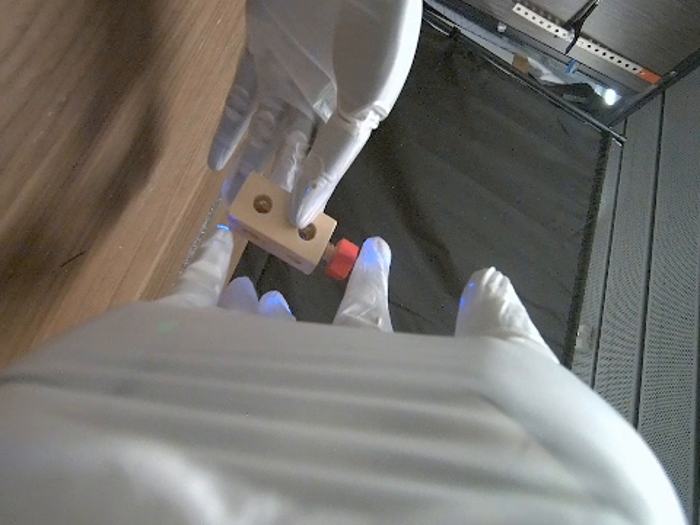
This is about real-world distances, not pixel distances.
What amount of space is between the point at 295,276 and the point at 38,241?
20.92 inches

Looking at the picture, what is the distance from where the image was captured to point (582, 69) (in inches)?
76.95

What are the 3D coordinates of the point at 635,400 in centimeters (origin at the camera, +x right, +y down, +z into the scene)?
(104.2, 47.2, 126.3)

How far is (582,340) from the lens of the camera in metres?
1.486

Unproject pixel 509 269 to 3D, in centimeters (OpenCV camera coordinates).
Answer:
(40.0, 1.7, 85.4)

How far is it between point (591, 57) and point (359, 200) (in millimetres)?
1889

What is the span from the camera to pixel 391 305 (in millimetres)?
754

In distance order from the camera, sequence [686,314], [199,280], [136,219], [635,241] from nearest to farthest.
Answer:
1. [199,280]
2. [136,219]
3. [686,314]
4. [635,241]

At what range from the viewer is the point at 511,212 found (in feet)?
2.964

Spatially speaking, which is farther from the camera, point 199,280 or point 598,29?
point 598,29

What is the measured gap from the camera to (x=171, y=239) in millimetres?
345

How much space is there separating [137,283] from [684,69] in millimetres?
2535

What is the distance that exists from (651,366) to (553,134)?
3.014ft

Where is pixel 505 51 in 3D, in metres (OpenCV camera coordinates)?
(0.905, -1.147, 2.028)

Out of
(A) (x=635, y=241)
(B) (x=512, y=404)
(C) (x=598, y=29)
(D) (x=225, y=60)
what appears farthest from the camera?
(C) (x=598, y=29)

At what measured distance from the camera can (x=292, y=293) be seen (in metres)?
0.701

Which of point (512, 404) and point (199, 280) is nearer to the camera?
point (512, 404)

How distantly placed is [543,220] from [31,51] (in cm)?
102.1

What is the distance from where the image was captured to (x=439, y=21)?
1.036 m

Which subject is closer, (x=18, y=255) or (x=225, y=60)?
(x=18, y=255)

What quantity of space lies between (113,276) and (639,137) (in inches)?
95.34

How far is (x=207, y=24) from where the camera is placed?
27.8 centimetres

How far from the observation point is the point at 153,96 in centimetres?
24.4
